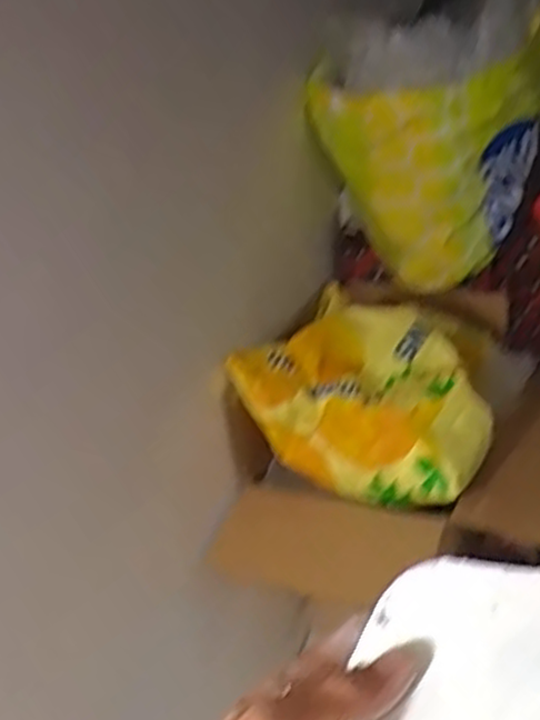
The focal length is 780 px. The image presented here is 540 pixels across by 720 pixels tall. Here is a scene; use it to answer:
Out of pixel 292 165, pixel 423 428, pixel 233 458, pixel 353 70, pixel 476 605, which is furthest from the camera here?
pixel 292 165

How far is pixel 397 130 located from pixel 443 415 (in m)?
0.50

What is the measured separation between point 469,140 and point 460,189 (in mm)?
83

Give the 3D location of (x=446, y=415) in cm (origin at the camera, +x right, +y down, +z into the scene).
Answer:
(24.8, 7.7, 110.0)

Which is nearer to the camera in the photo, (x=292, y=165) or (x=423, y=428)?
(x=423, y=428)

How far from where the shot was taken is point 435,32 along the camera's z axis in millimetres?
1318

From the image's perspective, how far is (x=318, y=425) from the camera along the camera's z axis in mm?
1124

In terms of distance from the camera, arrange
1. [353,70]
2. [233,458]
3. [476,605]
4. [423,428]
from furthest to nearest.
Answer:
1. [353,70]
2. [233,458]
3. [423,428]
4. [476,605]

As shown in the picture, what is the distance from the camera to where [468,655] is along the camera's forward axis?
11.62 inches

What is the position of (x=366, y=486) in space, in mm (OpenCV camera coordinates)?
(137, 180, 1113)

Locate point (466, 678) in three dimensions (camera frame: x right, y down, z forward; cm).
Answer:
(7.2, 11.8, 28.8)

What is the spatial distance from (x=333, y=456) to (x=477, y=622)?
2.639 ft

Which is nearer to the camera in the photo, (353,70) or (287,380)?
(287,380)

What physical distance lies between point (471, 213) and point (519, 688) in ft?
3.85

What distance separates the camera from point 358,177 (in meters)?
1.37

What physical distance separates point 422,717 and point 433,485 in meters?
0.81

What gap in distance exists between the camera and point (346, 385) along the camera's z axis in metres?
1.13

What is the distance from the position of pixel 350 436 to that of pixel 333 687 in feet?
2.72

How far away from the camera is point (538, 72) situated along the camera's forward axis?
52.18 inches

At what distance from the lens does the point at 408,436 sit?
1.09 m

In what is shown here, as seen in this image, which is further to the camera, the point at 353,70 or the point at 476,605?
the point at 353,70

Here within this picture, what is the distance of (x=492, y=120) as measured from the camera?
1.29 metres

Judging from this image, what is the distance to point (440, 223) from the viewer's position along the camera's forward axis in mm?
1373
